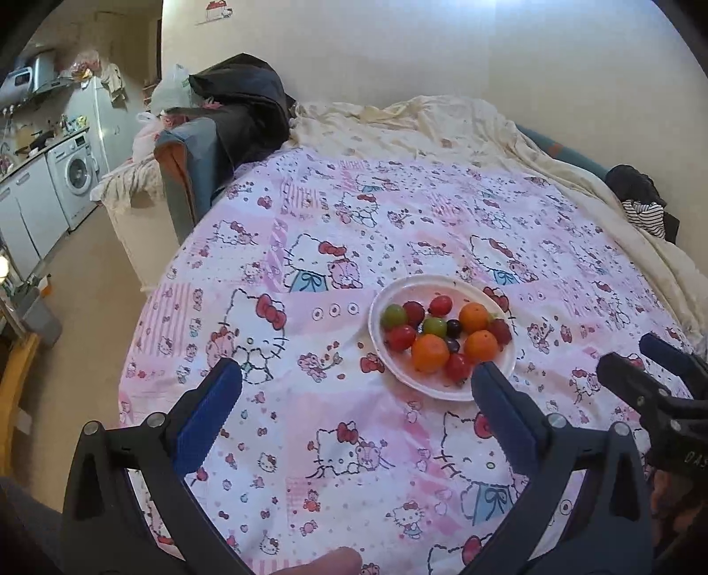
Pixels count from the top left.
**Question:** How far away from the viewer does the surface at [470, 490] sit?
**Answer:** around 175 millimetres

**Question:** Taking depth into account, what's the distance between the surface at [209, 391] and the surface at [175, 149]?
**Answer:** around 467 millimetres

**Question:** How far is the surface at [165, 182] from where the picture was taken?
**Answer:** around 397 millimetres

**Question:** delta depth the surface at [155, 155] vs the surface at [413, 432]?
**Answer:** around 102 millimetres

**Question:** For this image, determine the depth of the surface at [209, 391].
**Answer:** around 80 millimetres

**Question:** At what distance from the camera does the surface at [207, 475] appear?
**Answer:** around 166 millimetres

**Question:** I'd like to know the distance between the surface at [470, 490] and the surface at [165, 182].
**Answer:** around 637 millimetres

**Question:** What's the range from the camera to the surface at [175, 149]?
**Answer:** around 355 millimetres

